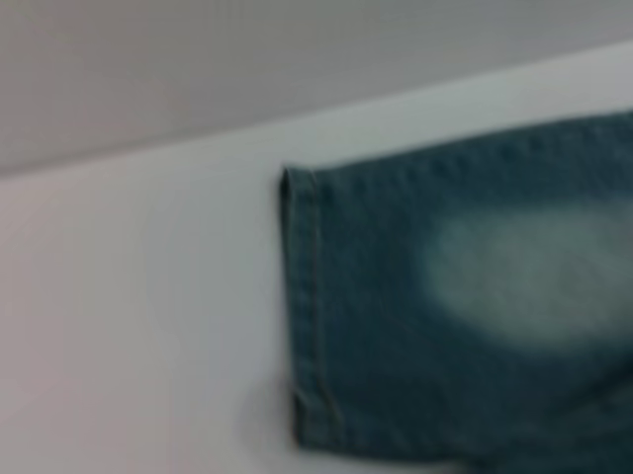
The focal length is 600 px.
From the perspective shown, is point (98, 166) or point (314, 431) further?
point (98, 166)

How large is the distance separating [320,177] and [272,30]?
101 mm

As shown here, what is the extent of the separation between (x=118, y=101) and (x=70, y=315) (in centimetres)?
15.5

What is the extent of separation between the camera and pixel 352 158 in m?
0.403

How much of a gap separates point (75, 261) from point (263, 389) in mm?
152

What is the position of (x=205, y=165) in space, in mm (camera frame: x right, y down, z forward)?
(-72, -52, 417)

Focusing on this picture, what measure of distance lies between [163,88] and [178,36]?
4.5 centimetres

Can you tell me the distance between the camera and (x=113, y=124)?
43.1 cm

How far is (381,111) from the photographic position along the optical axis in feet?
1.438

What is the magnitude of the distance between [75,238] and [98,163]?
64 mm

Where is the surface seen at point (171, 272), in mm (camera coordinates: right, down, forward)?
(-83, 19, 360)

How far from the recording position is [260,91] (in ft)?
1.434

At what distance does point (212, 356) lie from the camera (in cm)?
31.9

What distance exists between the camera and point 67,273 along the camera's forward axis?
36.5 cm

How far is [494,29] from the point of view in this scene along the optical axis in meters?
0.440

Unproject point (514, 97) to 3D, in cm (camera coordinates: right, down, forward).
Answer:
(14.5, -10.1, 43.1)

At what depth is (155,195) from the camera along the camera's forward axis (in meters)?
0.395

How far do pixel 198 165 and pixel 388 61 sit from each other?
0.159 metres

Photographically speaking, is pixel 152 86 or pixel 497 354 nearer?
pixel 497 354

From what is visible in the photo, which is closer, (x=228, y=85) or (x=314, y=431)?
(x=314, y=431)

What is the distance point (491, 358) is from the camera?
12.28 inches
